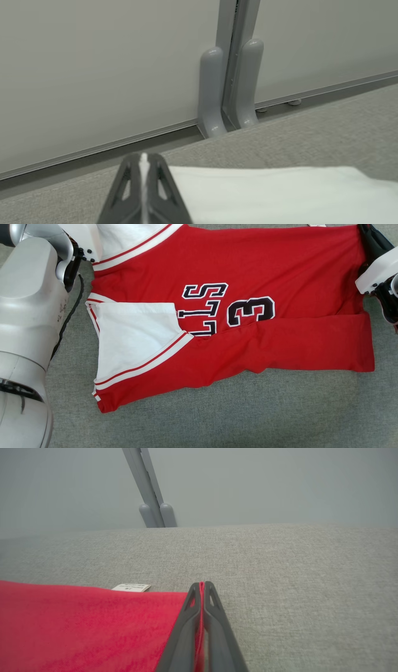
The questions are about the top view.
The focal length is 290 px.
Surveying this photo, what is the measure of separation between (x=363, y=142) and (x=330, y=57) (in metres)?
0.480

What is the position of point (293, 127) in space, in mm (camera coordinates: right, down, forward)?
(73, 13, 239)

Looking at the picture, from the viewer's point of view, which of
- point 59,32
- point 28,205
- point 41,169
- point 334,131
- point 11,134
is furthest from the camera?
point 41,169

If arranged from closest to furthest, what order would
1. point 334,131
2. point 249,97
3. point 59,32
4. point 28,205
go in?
point 28,205 < point 334,131 < point 59,32 < point 249,97

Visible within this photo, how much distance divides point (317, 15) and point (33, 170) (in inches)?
23.60

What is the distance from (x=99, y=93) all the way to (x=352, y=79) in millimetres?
586

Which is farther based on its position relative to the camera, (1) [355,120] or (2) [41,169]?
(2) [41,169]

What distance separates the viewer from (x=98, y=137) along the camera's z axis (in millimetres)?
533

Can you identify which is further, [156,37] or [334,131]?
[156,37]

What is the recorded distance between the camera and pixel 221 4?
0.461 metres

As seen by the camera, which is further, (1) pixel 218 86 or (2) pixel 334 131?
(1) pixel 218 86

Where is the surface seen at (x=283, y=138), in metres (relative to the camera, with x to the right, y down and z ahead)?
(0.063, 0.021, 0.227)

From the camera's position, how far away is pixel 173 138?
0.607m

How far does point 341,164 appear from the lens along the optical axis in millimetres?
202

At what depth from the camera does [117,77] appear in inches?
18.24

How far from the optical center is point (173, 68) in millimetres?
501

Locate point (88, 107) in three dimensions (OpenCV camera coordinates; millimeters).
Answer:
(-190, -9, 477)

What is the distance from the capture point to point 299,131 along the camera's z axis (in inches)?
9.19

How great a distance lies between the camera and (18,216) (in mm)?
166

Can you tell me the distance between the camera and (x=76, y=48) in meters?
0.398

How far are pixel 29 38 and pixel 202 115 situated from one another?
0.348m

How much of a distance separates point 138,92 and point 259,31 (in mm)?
232

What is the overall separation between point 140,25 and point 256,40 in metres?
0.214
